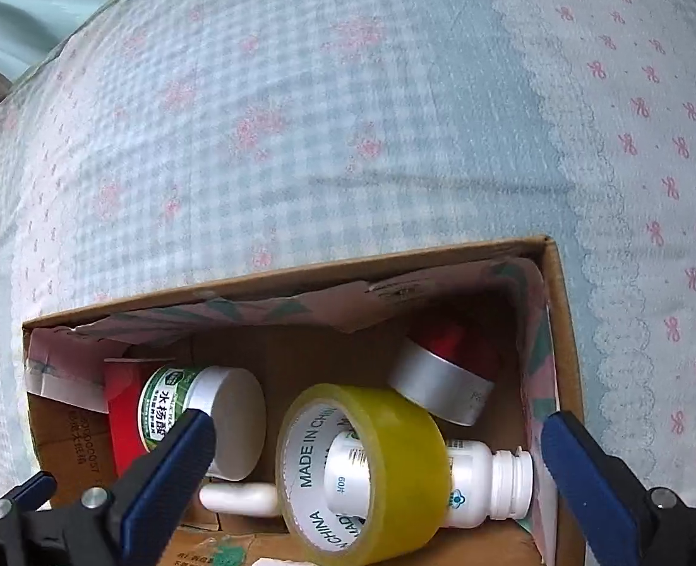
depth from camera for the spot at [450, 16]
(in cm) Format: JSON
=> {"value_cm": 23.7}
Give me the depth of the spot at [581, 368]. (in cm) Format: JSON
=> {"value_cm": 19.2}
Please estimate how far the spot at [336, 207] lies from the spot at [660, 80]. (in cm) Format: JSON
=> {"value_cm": 26.1}
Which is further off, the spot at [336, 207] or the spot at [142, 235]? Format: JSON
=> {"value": "spot at [142, 235]"}
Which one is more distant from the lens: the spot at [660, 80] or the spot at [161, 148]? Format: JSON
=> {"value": "spot at [161, 148]"}
